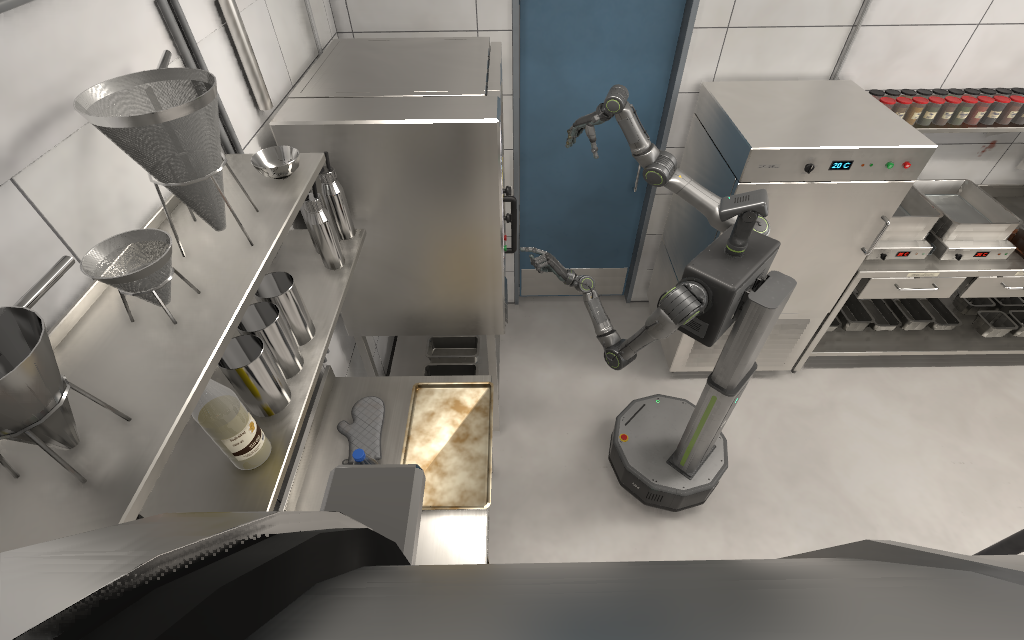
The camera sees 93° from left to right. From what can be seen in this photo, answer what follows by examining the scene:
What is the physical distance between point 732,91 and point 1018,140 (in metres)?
1.811

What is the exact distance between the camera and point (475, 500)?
1.725 m

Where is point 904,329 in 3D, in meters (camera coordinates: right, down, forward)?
(2.525, 0.061, 3.121)

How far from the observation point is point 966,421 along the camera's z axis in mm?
2883

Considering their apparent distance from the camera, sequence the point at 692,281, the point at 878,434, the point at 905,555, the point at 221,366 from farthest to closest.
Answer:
the point at 878,434 > the point at 692,281 > the point at 221,366 > the point at 905,555

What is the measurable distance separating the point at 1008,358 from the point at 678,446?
2660mm

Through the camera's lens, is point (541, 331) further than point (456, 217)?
Yes

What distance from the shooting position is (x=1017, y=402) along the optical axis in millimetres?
2973

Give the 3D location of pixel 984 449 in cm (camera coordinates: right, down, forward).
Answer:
(268.4, 73.6, 275.6)

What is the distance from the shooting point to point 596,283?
11.706 ft

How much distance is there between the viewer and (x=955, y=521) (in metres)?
2.477

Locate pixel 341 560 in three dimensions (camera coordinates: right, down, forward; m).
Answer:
(-0.023, 0.032, 0.065)

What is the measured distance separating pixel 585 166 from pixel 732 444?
6.022 feet

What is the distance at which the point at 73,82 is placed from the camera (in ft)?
3.017

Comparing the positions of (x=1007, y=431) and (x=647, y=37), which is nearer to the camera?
(x=647, y=37)

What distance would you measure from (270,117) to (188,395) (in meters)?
1.240

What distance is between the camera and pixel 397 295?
2.063 metres

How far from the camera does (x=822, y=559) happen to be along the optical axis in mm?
75

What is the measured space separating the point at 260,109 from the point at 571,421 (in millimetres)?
2198

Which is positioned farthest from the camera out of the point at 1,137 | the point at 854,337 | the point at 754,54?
the point at 854,337

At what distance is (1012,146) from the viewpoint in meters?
2.754

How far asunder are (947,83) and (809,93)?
836 millimetres
